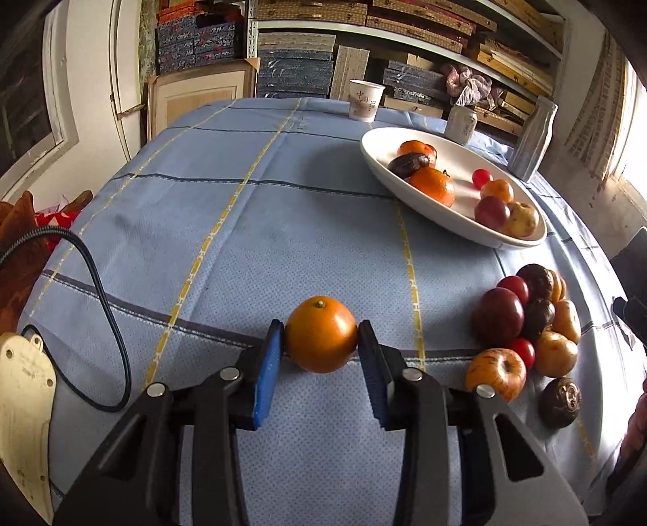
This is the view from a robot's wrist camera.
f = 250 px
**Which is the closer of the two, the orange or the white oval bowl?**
the orange

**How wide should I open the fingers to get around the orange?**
Approximately 3.4cm.

